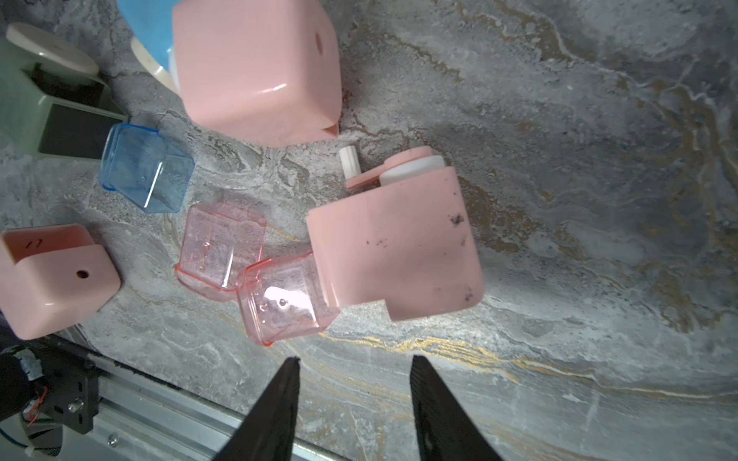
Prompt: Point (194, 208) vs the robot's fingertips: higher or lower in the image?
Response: Higher.

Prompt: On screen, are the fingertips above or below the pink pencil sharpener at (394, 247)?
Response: Below.

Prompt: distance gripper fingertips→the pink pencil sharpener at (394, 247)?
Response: 5 cm.

